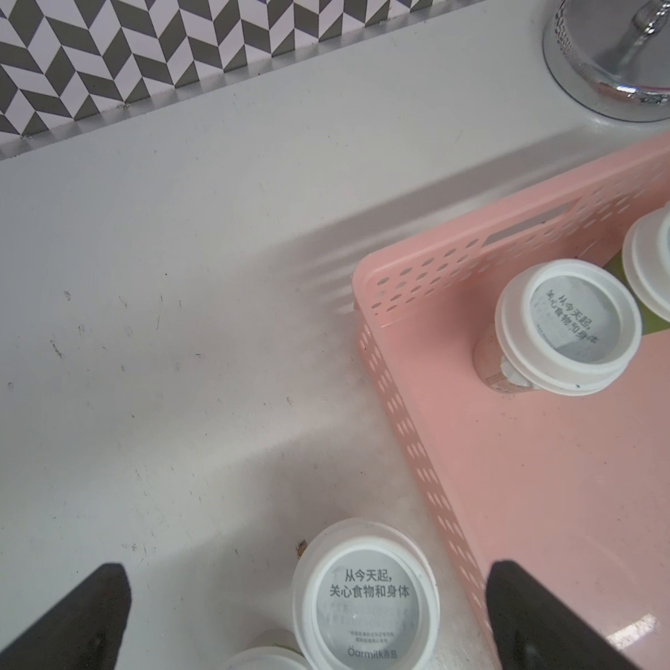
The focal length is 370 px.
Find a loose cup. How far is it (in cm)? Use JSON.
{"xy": [365, 602], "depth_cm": 17.9}
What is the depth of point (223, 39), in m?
0.337
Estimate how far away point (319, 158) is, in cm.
33.4
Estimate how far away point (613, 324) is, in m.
0.206
